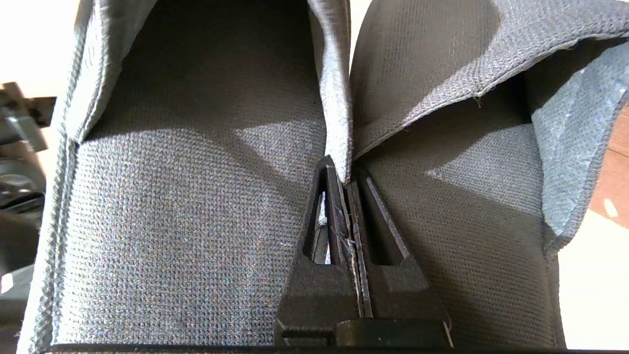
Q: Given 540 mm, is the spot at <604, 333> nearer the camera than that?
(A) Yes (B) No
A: A
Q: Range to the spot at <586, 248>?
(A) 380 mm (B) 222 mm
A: A
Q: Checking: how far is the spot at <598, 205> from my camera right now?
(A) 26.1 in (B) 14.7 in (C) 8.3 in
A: B
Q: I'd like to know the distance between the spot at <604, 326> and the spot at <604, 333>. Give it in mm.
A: 9 mm
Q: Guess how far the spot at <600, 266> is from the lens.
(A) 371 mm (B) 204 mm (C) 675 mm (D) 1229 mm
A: A
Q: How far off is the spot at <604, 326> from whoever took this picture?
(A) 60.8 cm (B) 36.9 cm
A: B
